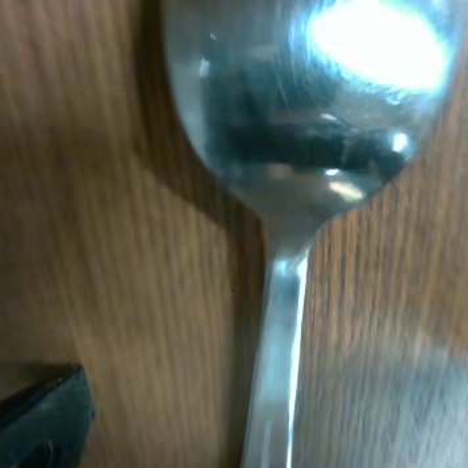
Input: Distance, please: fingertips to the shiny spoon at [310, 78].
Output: 0.066 m
